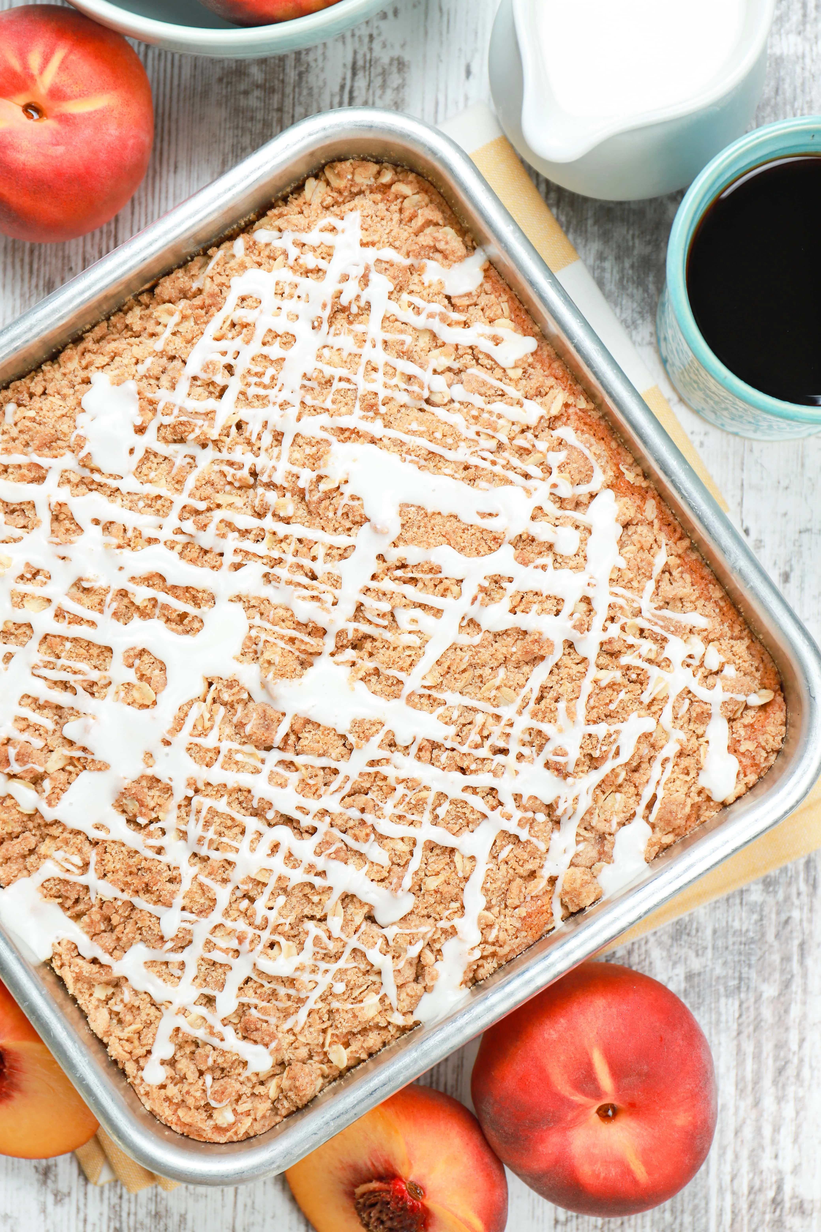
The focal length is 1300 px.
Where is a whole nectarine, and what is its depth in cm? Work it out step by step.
Position in the image: (600, 1090)
Edges: (548, 989), (656, 1204)
Apparent span = √((656 − 548)² + (1204 − 989)²) = 241 px
Real span ≈ 7.3 cm
Depth = focal length × real span ÷ apparent span = 1300 × 7.3 ÷ 241 = 39.4 cm
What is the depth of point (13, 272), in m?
0.425
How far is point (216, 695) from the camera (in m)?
0.378
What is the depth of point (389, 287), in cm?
37.8
